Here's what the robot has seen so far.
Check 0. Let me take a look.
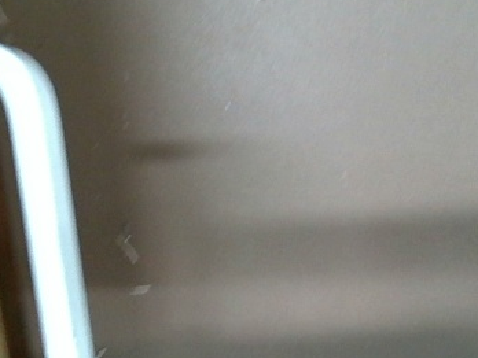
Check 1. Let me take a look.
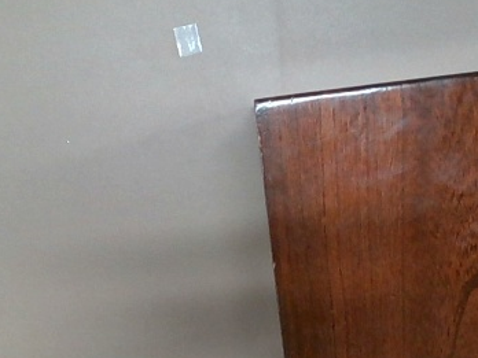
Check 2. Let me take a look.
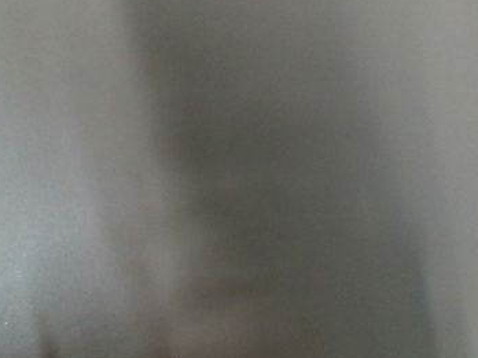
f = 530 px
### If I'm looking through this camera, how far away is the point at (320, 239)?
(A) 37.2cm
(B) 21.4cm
(A) 37.2cm

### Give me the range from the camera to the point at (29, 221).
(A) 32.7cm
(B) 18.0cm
(A) 32.7cm

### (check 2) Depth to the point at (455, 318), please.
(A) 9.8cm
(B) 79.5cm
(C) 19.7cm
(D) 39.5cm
(D) 39.5cm

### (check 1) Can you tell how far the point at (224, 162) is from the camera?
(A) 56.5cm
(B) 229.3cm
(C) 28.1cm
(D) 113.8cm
(A) 56.5cm

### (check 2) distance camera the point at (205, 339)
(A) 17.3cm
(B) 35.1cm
(B) 35.1cm

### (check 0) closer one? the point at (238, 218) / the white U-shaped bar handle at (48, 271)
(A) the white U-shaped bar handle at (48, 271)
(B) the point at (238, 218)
(A) the white U-shaped bar handle at (48, 271)

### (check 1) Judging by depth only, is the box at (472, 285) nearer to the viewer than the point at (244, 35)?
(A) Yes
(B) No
(A) Yes

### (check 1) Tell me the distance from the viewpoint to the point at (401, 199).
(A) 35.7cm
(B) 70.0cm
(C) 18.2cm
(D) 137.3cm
(A) 35.7cm

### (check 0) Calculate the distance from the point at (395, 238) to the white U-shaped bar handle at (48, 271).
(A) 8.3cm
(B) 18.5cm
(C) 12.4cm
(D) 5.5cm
(B) 18.5cm

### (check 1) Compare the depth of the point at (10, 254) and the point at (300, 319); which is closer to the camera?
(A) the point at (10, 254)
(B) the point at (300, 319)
(B) the point at (300, 319)

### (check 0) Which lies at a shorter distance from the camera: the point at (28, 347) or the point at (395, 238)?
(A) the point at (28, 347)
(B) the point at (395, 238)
(A) the point at (28, 347)

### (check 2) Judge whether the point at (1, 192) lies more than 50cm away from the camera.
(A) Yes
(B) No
(B) No

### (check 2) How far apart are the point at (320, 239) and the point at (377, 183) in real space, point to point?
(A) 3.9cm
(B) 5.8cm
(B) 5.8cm

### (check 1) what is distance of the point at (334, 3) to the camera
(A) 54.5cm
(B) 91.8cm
(A) 54.5cm

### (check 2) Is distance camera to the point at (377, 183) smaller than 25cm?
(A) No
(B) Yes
(A) No

